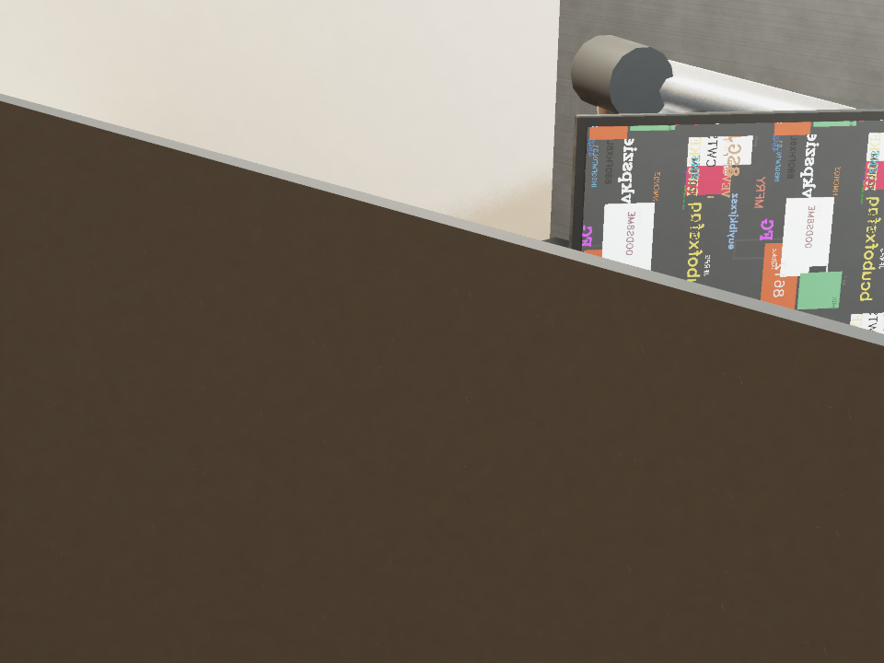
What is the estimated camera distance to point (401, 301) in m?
1.334

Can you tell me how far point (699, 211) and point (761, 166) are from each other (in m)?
0.066

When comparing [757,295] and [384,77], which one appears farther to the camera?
[384,77]

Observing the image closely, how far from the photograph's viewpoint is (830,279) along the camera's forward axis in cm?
157.4

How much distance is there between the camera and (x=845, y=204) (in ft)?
5.101

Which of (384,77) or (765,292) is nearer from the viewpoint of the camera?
(765,292)

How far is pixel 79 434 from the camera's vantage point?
5.595ft

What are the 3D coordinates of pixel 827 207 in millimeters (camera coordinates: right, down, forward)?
(336, -108, 1552)

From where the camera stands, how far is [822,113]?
1524 mm

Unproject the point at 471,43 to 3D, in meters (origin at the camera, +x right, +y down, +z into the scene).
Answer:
(0.094, -0.938, 5.791)

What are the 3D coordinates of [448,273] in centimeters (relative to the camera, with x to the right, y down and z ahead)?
(0.5, -4.2, 129.1)

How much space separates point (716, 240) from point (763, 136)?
3.84 inches

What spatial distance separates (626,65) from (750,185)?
0.327 m

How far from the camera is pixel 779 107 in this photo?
1.848 m

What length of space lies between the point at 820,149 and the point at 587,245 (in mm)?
221

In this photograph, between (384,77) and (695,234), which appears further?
(384,77)

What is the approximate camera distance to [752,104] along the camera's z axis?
1845mm

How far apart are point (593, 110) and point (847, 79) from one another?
0.447m

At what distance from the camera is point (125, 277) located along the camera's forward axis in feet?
5.227

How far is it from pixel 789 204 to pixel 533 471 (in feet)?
1.370

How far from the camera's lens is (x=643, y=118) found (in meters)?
1.490
